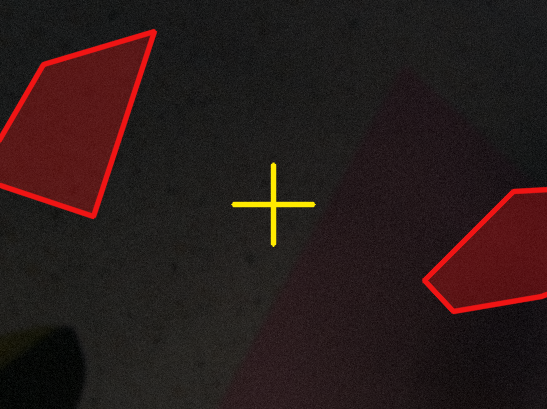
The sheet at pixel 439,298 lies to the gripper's right.
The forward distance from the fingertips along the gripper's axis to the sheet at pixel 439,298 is 10.7 centimetres.
